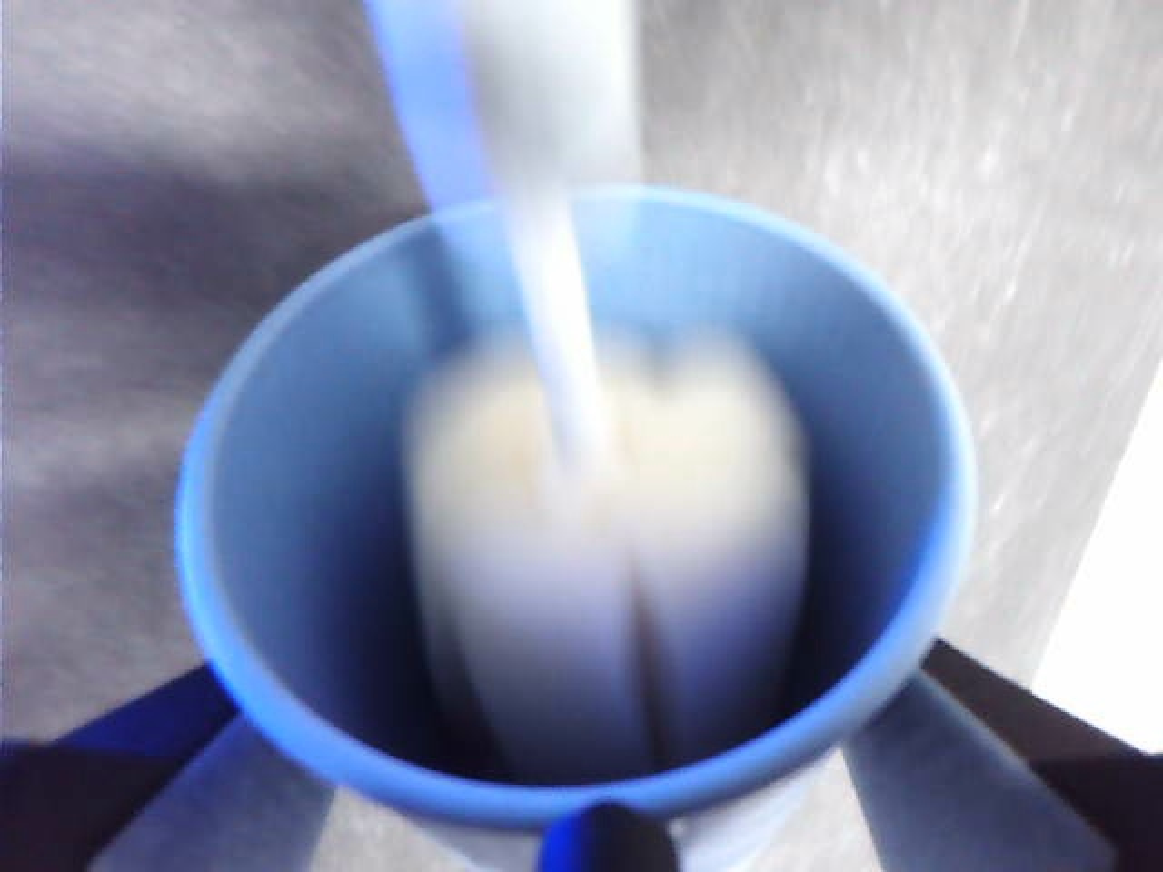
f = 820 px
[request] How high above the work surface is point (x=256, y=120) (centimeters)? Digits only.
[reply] 0
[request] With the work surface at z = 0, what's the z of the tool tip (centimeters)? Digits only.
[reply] 5
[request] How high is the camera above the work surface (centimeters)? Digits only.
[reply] 13
